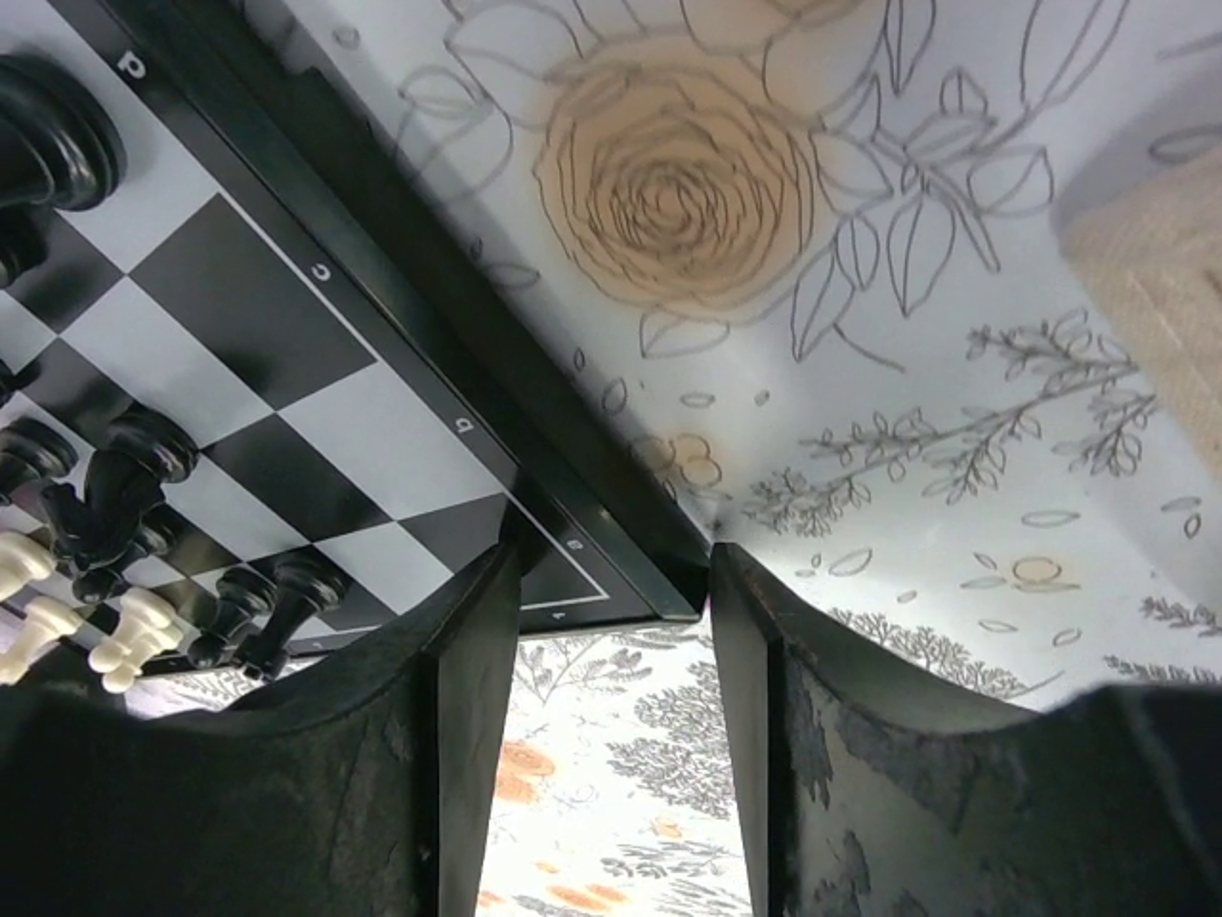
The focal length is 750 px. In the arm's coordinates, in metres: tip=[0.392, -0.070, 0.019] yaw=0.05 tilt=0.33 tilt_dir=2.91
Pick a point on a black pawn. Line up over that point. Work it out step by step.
Black pawn: at (62, 148)
Going straight down, the gripper lands at: (609, 563)
Error right in the picture ≈ -0.070 m
Error up in the picture ≈ 0.080 m
Picture right, in the arm's axes = (cos(yaw), sin(yaw)) = (cos(0.05), sin(0.05)) = (0.999, 0.050)
Picture up, in the arm's axes = (-sin(yaw), cos(yaw)) = (-0.050, 0.999)
Move = error right × picture right + error up × picture up = -0.070 × (0.999, 0.050) + 0.080 × (-0.050, 0.999) = (-0.074, 0.076) m
Target = tip + move = (0.392, -0.070) + (-0.074, 0.076) = (0.318, 0.006) m
Length of the move = √((-0.074)² + 0.076²) = 0.106 m
Lined up to begin with (within 0.02 m)? 0.106 ≥ 0.02, so no
